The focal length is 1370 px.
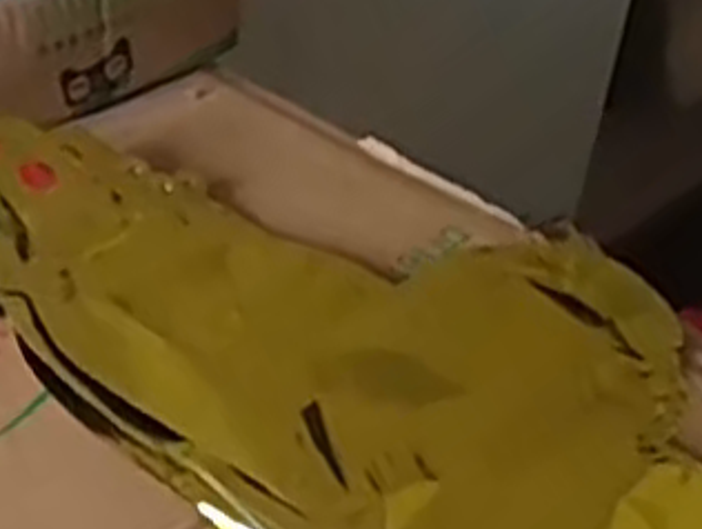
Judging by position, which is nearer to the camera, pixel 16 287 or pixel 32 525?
pixel 32 525

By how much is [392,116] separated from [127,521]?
4.822 ft

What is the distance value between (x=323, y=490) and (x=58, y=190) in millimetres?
178

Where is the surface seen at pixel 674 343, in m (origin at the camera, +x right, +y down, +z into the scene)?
(0.134, 0.033, 0.569)

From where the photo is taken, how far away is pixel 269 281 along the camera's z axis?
0.563 metres

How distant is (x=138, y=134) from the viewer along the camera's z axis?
65.4 cm

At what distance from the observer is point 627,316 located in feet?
1.870

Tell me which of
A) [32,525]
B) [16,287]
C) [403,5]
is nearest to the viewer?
[32,525]

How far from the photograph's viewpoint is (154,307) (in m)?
0.536

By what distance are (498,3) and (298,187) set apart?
116.7 cm

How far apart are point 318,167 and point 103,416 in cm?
19.3

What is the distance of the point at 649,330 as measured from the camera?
568mm

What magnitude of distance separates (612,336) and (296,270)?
0.436 ft

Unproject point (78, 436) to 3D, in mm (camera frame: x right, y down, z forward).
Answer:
(-99, 62, 494)

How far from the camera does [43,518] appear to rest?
1.518ft

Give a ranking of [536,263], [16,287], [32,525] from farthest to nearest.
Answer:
[536,263] → [16,287] → [32,525]

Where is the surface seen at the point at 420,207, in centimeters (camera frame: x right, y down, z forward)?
(3.2, -2.6, 63.0)

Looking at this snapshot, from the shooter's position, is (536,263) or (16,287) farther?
(536,263)

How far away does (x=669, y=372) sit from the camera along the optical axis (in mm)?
556

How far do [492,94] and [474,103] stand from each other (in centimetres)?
3.5

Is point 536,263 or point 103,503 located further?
point 536,263

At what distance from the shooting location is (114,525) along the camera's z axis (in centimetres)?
46.1

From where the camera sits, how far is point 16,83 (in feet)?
2.031
